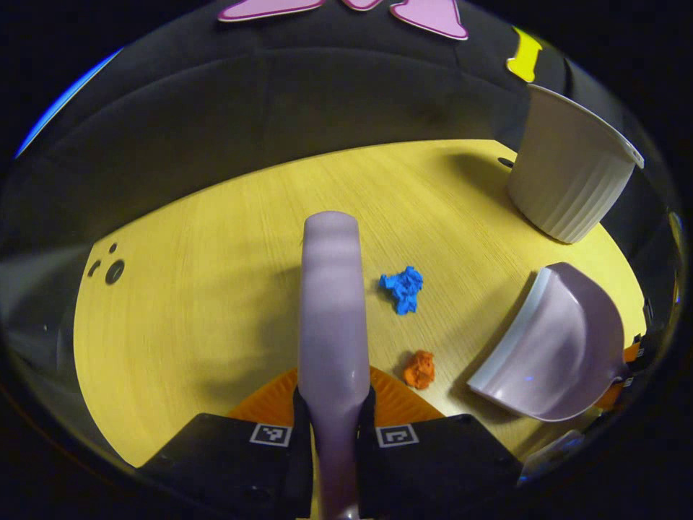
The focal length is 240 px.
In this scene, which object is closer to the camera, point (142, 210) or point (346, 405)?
point (346, 405)

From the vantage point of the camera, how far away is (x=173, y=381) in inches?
6.05

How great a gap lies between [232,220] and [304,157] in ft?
0.630

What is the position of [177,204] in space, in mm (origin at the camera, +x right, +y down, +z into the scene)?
(-301, -116, 325)

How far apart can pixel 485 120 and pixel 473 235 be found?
0.425 meters

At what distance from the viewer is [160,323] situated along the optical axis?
0.636 feet

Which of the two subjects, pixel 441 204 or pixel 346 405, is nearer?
pixel 346 405

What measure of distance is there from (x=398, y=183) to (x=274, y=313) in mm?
275

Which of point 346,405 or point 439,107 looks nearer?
point 346,405

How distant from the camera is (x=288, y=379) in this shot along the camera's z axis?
0.111 metres

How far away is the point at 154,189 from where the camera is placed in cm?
27.0

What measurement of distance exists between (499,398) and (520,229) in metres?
0.269

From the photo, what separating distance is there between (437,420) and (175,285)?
29.6 cm

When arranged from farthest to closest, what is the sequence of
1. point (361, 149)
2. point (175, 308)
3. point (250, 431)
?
1. point (361, 149)
2. point (175, 308)
3. point (250, 431)

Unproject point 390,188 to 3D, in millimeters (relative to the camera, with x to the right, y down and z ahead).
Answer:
(66, -119, 323)

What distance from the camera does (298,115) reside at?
0.277 metres

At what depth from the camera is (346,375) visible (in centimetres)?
9.7

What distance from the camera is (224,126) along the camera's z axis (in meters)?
0.243

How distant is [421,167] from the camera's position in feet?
1.201

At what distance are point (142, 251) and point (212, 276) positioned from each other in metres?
0.176

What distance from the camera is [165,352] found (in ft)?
0.568

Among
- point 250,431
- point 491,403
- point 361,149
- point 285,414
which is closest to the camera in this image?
point 250,431

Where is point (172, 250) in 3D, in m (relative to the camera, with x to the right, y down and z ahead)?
(-0.245, -0.016, 0.260)
